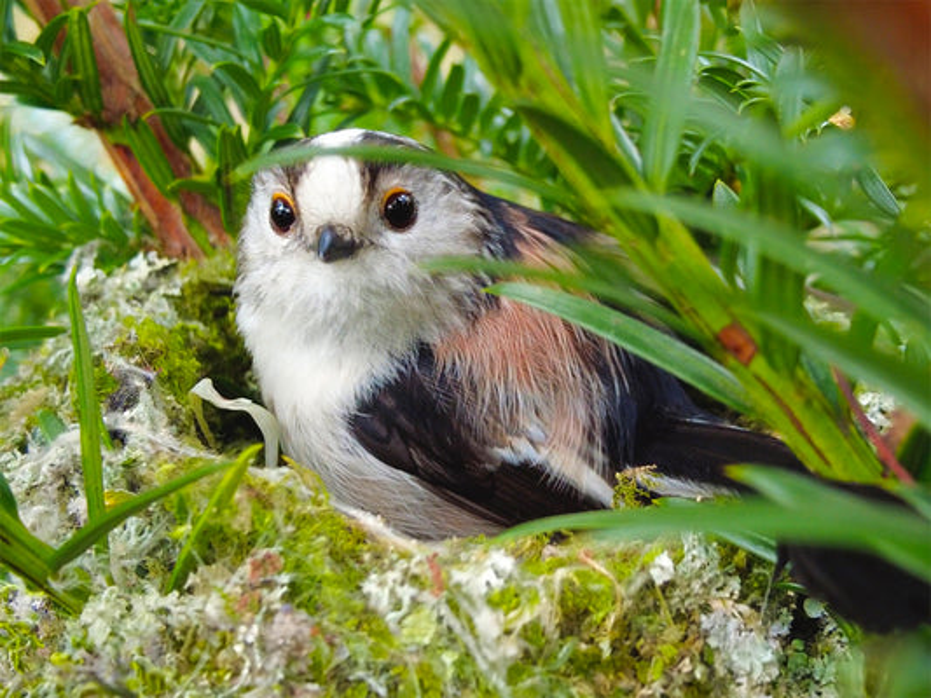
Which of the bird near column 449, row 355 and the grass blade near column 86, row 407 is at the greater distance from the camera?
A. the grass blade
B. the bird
B.
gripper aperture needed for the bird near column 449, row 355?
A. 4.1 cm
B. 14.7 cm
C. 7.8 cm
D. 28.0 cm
A.
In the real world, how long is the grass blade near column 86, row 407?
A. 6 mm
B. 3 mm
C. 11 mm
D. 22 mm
D.
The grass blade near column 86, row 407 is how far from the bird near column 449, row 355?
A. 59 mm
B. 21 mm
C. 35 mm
A.
